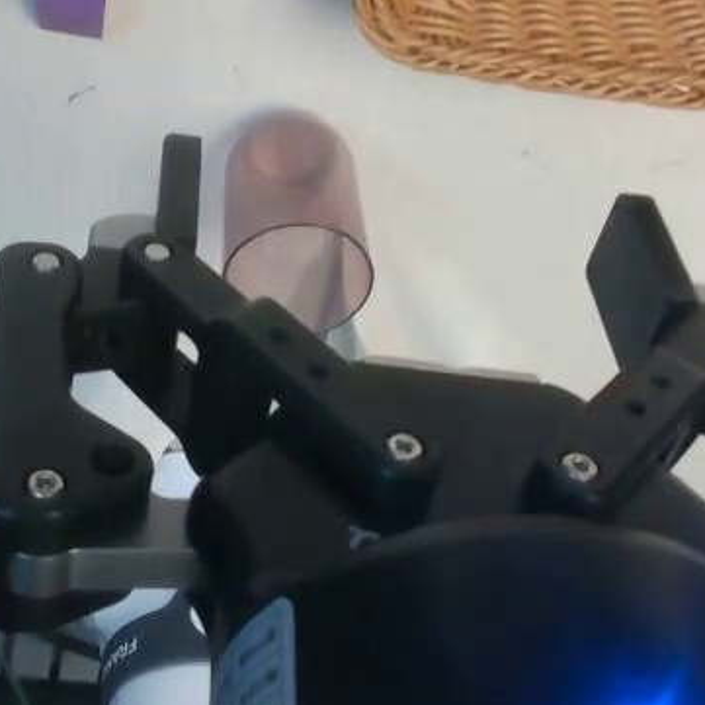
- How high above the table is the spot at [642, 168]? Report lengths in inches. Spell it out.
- zero inches
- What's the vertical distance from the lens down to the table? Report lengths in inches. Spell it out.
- twenty inches
